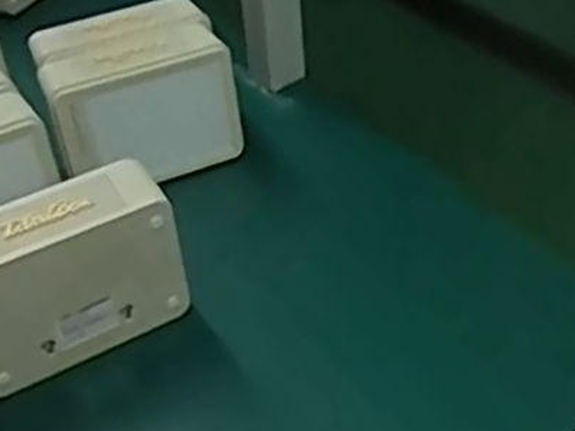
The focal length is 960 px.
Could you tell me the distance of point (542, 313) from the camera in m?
1.154

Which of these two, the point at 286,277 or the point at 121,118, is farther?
the point at 286,277

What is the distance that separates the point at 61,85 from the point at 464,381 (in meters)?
0.663

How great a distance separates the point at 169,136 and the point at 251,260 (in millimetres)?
233

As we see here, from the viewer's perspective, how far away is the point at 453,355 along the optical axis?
113.5 cm

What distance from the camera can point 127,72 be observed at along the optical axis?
0.723 meters

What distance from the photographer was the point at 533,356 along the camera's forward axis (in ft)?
3.820

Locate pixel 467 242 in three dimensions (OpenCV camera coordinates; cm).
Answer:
(20.2, 3.1, 107.6)

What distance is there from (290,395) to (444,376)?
0.685 feet

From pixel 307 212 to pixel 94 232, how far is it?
1.258 feet

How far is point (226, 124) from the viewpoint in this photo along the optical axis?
2.445 feet

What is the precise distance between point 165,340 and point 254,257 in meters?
0.292

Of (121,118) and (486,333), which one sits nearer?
(121,118)

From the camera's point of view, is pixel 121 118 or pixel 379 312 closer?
pixel 121 118

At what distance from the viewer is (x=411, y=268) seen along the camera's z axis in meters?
1.049

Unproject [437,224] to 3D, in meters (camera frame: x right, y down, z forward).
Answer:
(0.162, 0.009, 1.038)

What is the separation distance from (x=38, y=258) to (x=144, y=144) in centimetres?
17.9

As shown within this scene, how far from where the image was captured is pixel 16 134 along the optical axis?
66.5cm

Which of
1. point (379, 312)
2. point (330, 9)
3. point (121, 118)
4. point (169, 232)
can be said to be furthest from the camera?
point (379, 312)

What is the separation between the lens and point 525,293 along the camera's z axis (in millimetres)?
1138

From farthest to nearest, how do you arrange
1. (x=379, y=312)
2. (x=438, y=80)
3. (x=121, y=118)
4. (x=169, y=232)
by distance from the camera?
1. (x=379, y=312)
2. (x=438, y=80)
3. (x=121, y=118)
4. (x=169, y=232)

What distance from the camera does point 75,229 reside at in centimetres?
57.3

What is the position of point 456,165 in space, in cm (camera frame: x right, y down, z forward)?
(17.8, -5.3, 100.9)
